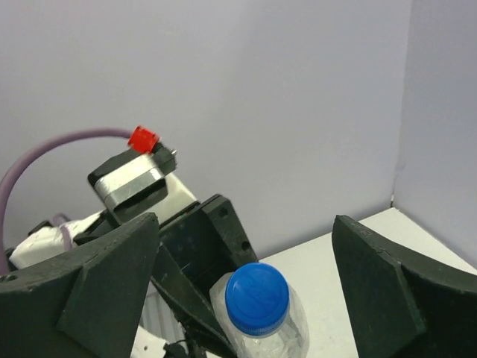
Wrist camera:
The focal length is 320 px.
Prompt: How far forward must the end effector still travel before its fingertips draw even with the red cap? (Unit: cm) Leave out the unit.
Response: 9.3

Prompt: How much space is there between your fingertips and the short bottle? (Unit: cm) Leave out the unit.
Response: 4.1

Prompt: Is the gripper lined up with the red cap to within 4 centimeters? (yes/no)
Response: no

